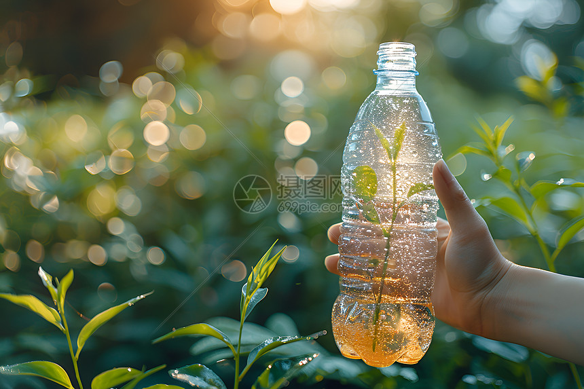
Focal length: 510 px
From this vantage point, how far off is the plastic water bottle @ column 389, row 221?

It's about 33.0 cm away.

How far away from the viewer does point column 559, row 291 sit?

I'd estimate 30.0 cm.

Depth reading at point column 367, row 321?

Point column 367, row 321 sits about 31.8 cm away.

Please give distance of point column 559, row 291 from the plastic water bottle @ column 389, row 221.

approx 10.6 cm

